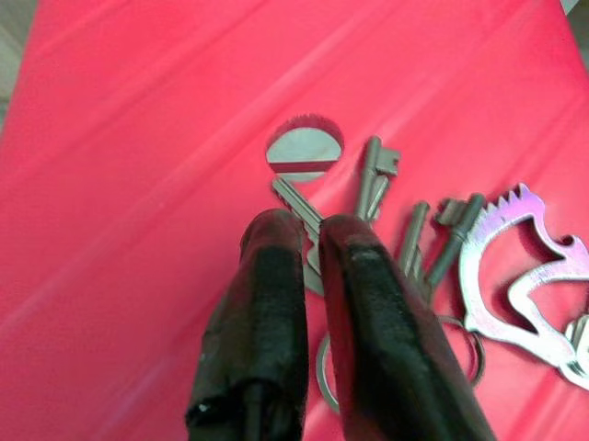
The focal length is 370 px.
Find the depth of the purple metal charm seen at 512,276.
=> 13.0 centimeters.
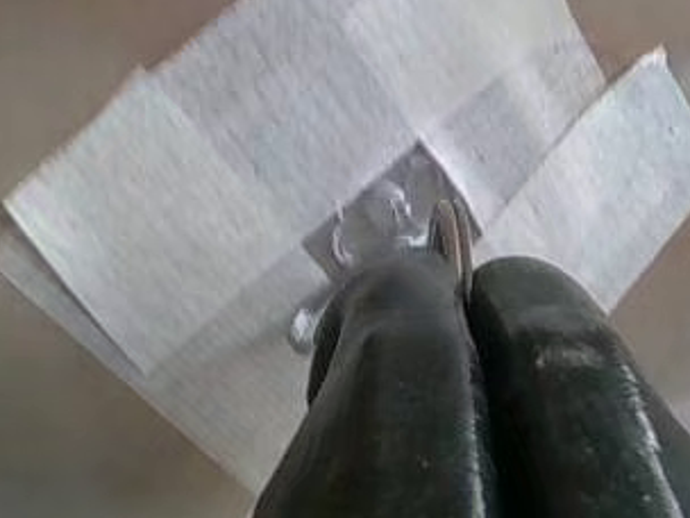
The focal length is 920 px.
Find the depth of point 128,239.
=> 13.5 centimeters.
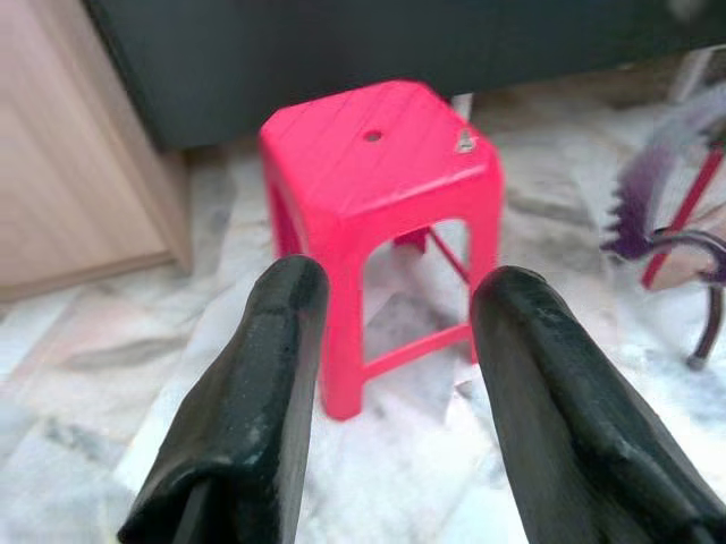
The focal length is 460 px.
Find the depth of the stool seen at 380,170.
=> 57.0 centimeters.
